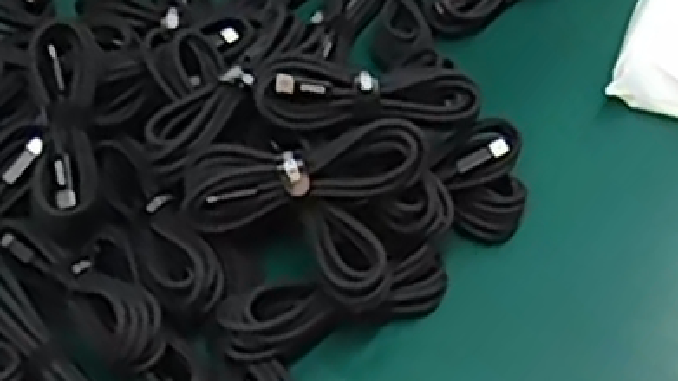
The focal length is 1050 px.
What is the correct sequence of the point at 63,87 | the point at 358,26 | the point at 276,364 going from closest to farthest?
the point at 276,364 < the point at 63,87 < the point at 358,26

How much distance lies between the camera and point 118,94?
0.539 m

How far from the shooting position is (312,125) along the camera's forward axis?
19.68 inches

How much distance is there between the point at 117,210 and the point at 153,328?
0.085 m

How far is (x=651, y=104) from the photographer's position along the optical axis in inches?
22.54

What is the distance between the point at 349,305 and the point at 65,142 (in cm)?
15.5

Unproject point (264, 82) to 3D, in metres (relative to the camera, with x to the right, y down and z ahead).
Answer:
(-0.034, -0.050, 0.490)

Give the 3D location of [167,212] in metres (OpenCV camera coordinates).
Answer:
(-0.079, 0.010, 0.491)

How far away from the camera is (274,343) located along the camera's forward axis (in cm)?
45.8

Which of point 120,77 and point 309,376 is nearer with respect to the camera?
point 309,376

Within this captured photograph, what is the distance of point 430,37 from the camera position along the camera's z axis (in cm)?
60.3

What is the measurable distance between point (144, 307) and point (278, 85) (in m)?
0.119

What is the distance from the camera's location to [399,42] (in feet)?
1.954

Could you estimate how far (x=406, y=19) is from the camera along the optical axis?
0.601 meters

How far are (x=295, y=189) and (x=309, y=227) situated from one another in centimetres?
2.0

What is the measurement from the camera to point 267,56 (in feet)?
1.691

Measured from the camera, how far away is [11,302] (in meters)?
0.464

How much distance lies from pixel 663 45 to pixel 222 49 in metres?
0.244

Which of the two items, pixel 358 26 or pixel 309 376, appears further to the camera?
pixel 358 26

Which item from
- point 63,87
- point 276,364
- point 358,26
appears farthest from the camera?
point 358,26

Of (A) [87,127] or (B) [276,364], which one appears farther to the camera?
(A) [87,127]

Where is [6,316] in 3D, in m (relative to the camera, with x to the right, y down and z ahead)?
(-0.142, 0.054, 0.460)

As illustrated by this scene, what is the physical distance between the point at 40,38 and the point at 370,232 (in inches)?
7.36
